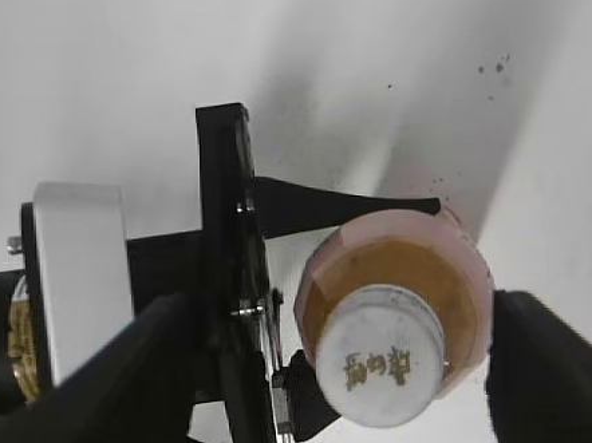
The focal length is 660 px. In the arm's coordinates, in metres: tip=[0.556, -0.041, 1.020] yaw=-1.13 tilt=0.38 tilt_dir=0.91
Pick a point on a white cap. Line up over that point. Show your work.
White cap: pixel (382, 347)
Going straight down, the gripper lands at: (363, 304)
Gap right in the picture ≈ 0.005 m
Gap up in the picture ≈ -0.009 m
Picture right, in the arm's axes = (cos(yaw), sin(yaw)) = (cos(-1.13), sin(-1.13)) = (0.427, -0.904)
Picture up, in the arm's axes = (-sin(yaw), cos(yaw)) = (0.904, 0.427)
Move = gap right × picture right + gap up × picture up = 0.005 × (0.427, -0.904) + (-0.009) × (0.904, 0.427) = (-0.006, -0.008) m
New position = tip + move = (0.556, -0.041) + (-0.006, -0.008) = (0.550, -0.049) m
Length of the move = √((-0.006)² + (-0.008)²) = 0.010 m
Lined up to begin with (within 0.02 m)? 0.010 < 0.02, so yes
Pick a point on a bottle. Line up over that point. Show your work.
Bottle: pixel (397, 289)
Going straight down, the gripper lands at: (363, 304)
Gap right in the picture ≈ 0.007 m
Gap up in the picture ≈ 0.000 m
Picture right, in the arm's axes = (cos(yaw), sin(yaw)) = (cos(-1.13), sin(-1.13)) = (0.427, -0.904)
Picture up, in the arm's axes = (-sin(yaw), cos(yaw)) = (0.904, 0.427)
Move = gap right × picture right + gap up × picture up = 0.007 × (0.427, -0.904) + 0.000 × (0.904, 0.427) = (0.003, -0.006) m
New position = tip + move = (0.556, -0.041) + (0.003, -0.006) = (0.559, -0.047) m
Length of the move = √(0.003² + (-0.006)²) = 0.007 m
Lined up to begin with (within 0.02 m)? 0.007 < 0.02, so yes
